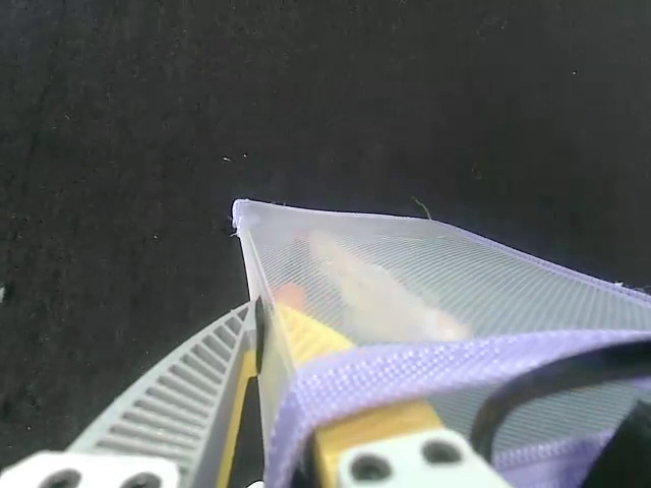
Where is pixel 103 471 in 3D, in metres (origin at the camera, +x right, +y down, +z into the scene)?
(-0.032, 0.035, 0.069)

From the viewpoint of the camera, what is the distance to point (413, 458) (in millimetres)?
74

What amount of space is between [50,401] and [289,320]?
0.673 feet

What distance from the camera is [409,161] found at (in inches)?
10.88

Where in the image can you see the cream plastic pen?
[376,296]

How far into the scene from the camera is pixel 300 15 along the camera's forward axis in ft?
0.844

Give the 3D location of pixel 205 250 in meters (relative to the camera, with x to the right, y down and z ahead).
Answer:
(-0.062, 0.007, 0.263)

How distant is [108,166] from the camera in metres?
0.250

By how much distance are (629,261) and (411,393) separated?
0.286m

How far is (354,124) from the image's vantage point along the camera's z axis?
0.268m

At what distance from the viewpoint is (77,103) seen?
0.803 feet

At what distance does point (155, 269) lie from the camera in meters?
0.260

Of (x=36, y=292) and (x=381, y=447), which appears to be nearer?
(x=381, y=447)

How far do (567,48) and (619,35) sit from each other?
39 mm

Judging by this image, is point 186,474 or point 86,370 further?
point 86,370

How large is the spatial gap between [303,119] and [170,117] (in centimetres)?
7.3

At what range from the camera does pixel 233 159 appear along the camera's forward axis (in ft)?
0.855
